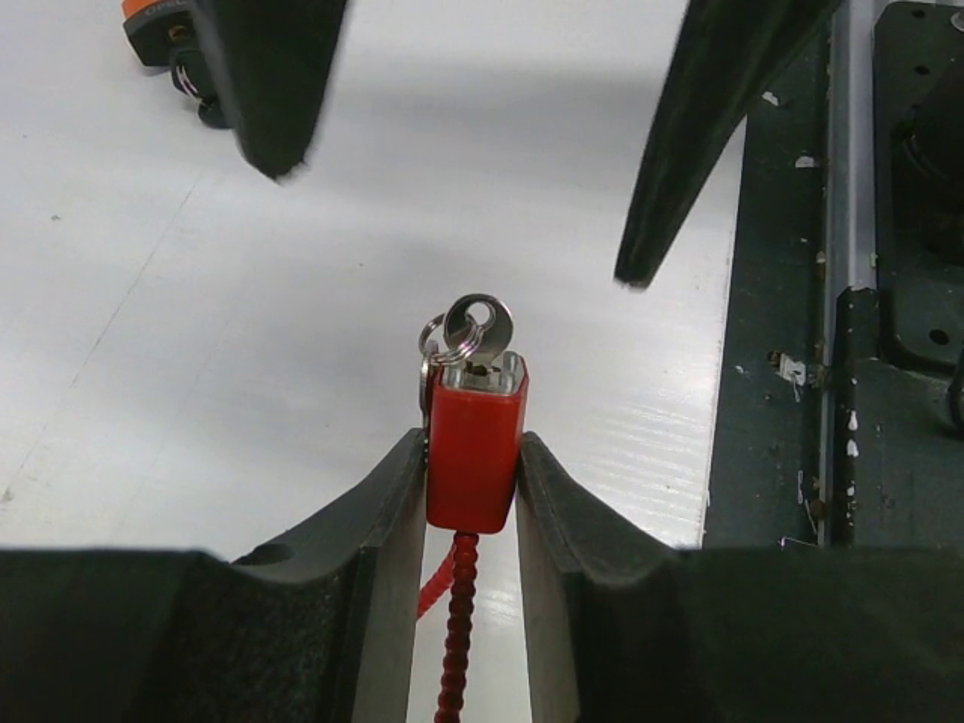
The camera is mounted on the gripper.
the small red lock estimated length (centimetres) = 3.4
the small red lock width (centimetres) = 1.8
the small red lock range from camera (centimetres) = 11.2
